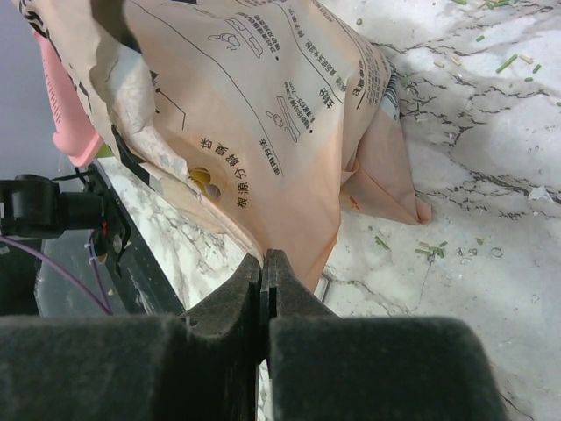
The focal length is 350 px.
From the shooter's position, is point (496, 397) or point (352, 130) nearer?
point (496, 397)

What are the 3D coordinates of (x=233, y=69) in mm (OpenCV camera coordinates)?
(-20, -59, 144)

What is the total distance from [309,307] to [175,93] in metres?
0.10

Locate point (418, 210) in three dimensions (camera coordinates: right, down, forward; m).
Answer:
(0.086, -0.001, 0.218)

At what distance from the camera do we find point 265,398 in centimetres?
6.7

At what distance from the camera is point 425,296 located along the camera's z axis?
21.8 centimetres

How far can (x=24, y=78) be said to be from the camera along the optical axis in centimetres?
64.9

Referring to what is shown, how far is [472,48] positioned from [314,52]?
0.10m

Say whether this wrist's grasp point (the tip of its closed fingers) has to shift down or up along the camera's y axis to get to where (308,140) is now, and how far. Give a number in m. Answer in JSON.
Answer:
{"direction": "up", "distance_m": 0.051}

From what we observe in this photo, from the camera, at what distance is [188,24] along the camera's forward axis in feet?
0.45

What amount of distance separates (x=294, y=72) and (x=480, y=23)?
12.0cm

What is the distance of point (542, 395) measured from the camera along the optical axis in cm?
17.8

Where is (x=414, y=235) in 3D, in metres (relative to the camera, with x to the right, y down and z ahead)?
(0.086, 0.015, 0.223)

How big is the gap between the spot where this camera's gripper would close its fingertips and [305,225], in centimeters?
2.2

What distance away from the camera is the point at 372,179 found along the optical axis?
196mm

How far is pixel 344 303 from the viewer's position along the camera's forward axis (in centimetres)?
26.1

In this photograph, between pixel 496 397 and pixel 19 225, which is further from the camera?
pixel 19 225

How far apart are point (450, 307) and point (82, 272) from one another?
2.276ft

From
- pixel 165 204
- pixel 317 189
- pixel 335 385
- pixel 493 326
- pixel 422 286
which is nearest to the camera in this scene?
pixel 335 385

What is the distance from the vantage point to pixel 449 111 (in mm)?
206

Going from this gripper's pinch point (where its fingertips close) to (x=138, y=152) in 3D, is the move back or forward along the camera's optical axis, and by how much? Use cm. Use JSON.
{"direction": "back", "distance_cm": 1.9}

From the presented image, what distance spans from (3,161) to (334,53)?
32.09 inches

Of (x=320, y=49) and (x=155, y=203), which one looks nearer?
(x=320, y=49)

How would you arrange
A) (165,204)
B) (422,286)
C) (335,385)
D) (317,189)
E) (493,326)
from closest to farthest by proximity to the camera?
(335,385) < (317,189) < (493,326) < (422,286) < (165,204)

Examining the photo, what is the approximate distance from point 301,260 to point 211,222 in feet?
0.14

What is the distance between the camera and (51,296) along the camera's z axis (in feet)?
2.86

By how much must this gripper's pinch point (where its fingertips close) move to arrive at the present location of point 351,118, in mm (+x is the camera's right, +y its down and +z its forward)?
(41, -65, 22)
